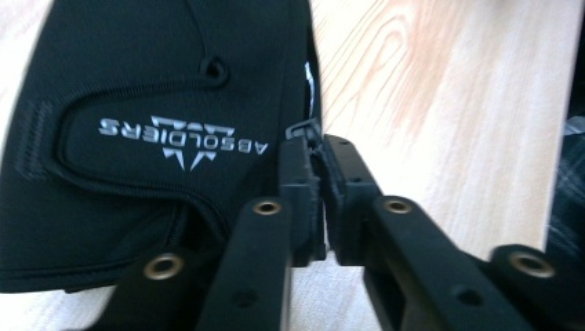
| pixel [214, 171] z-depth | 4.1in. |
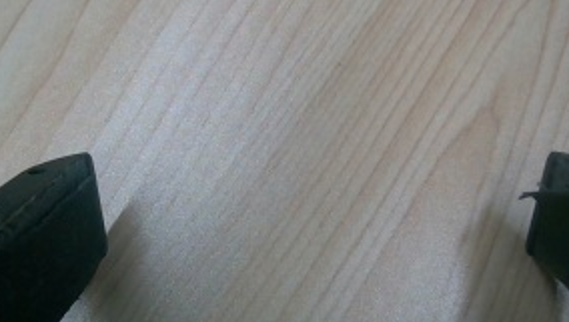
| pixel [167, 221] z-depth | 3.8in. |
